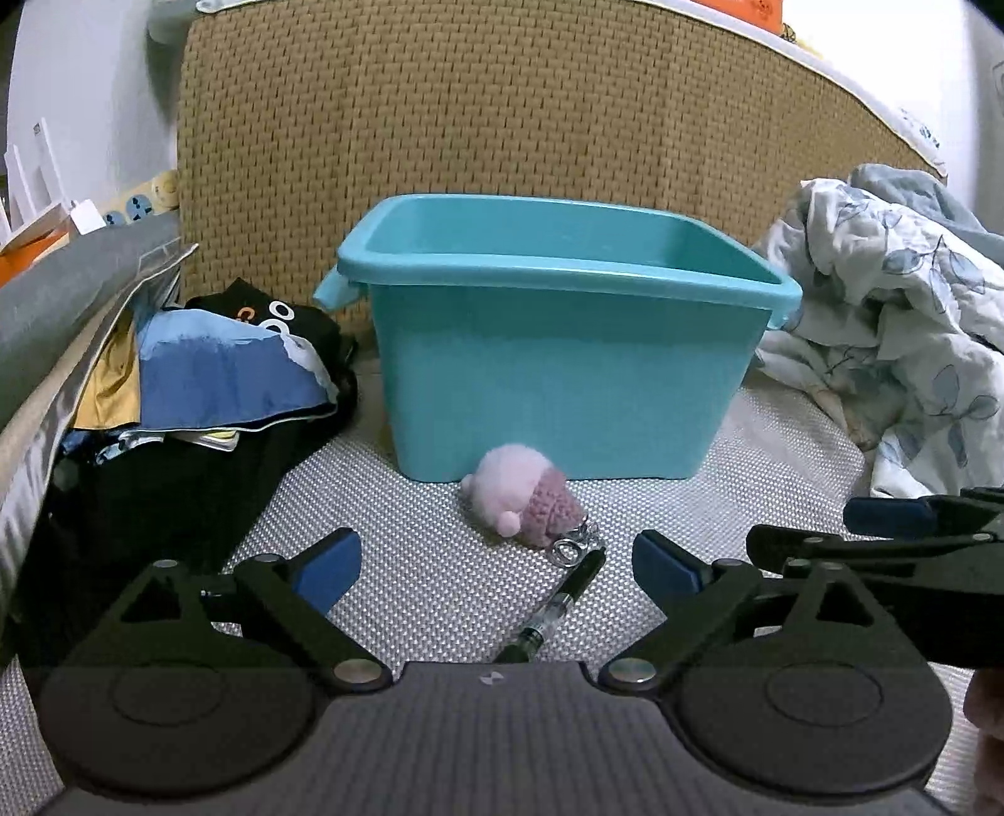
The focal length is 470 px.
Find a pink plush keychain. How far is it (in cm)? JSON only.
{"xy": [518, 491], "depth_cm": 24.7}
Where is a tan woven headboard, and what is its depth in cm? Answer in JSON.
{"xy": [319, 108], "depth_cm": 37.6}
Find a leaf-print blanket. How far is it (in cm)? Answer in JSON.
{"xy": [894, 338], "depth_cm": 28.7}
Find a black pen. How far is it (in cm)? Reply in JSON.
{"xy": [541, 624], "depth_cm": 20.4}
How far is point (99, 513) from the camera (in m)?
0.197
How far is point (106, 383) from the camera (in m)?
0.220
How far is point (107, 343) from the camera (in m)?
0.233
